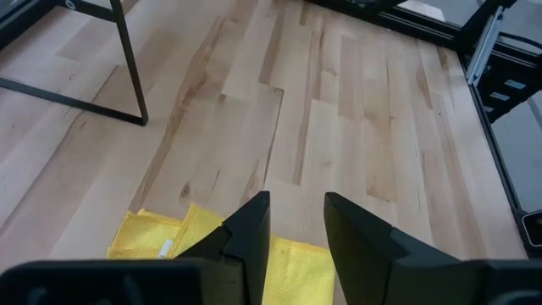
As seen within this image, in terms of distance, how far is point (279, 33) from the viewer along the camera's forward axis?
50.5 centimetres

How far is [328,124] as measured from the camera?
410 mm

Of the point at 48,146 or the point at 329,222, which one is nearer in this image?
the point at 329,222

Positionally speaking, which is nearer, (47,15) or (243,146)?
(243,146)

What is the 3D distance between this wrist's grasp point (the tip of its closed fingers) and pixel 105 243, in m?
0.234

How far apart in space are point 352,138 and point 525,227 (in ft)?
0.874

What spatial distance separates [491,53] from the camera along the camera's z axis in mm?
613

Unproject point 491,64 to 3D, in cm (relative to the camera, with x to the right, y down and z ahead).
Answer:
(50.9, -21.1, 63.2)

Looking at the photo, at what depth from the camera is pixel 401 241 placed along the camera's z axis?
0.217ft

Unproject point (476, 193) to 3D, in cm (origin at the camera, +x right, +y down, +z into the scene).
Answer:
(30.4, 5.7, 40.6)

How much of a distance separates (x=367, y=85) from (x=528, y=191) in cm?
31.1

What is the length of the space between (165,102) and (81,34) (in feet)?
0.569

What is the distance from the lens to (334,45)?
529mm

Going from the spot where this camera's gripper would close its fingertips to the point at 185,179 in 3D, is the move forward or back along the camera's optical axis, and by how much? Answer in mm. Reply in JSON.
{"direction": "forward", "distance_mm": 202}

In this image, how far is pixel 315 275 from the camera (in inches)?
10.88

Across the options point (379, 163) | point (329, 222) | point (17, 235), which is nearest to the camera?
point (329, 222)

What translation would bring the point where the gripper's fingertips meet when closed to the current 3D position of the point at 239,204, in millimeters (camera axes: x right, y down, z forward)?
(-49, 37, 201)

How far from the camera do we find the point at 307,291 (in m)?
0.268

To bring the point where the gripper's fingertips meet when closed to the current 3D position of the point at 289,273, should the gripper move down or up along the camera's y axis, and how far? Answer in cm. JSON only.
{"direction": "down", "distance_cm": 9.9}

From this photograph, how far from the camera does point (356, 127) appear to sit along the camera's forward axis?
421mm

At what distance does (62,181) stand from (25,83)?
0.488ft

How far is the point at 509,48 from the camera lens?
2.009 ft

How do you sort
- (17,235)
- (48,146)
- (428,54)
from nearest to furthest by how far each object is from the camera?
(17,235)
(48,146)
(428,54)

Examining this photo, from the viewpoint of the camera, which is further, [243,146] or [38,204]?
[243,146]

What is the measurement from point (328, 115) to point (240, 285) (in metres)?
0.387

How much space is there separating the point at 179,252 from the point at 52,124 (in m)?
0.213

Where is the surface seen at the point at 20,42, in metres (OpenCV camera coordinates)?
(-0.332, -0.148, 0.358)
